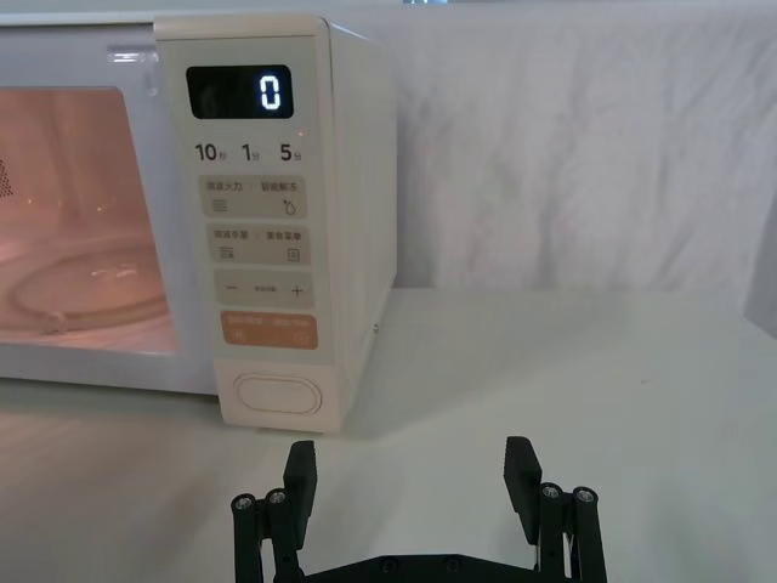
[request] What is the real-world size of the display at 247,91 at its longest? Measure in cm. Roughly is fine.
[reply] ~5 cm.
